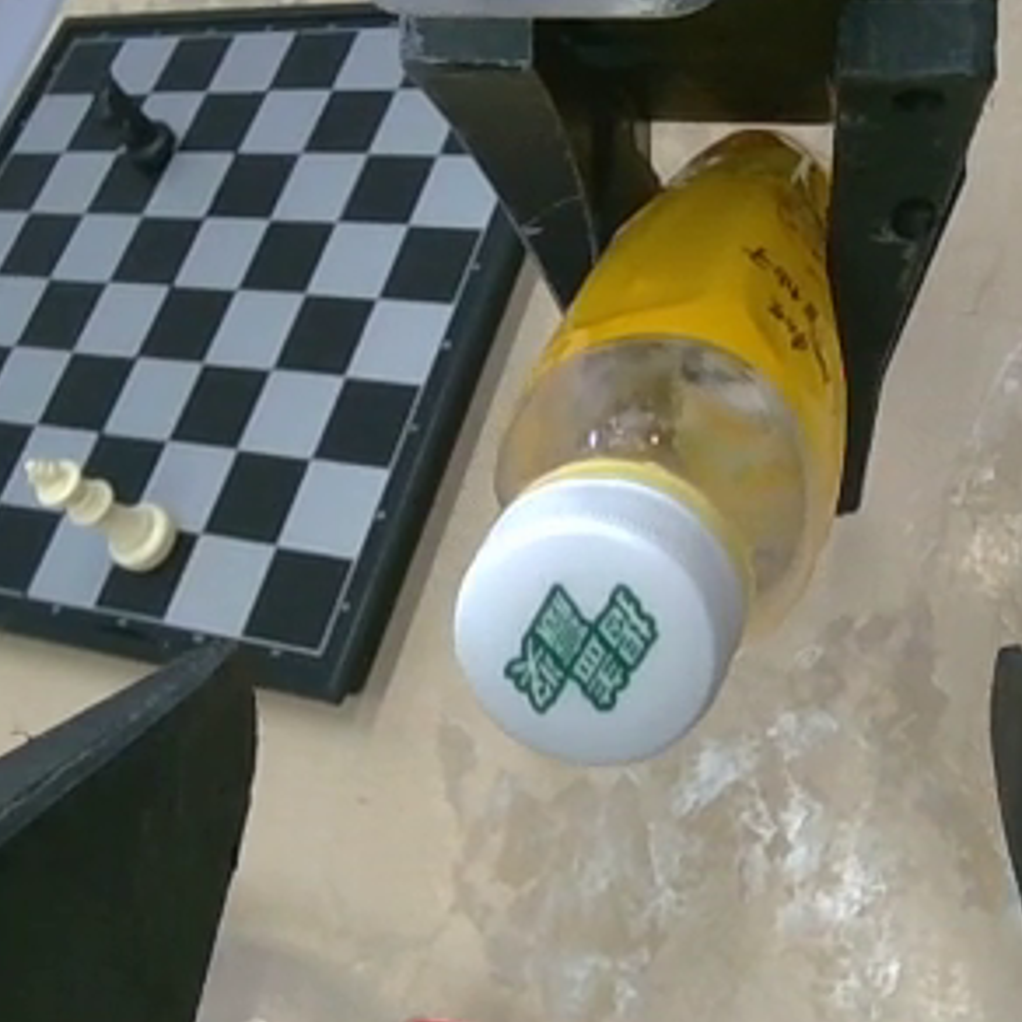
The estimated depth of the yellow bottle from the camera is 14.9 cm.
The distance from the camera to the white cap near (607, 600) is 14.1 cm.
The width of the white cap near (607, 600) is 2.9 cm.
The estimated distance from the white cap near (607, 600) to the yellow bottle near (666, 477) is 1.6 cm.
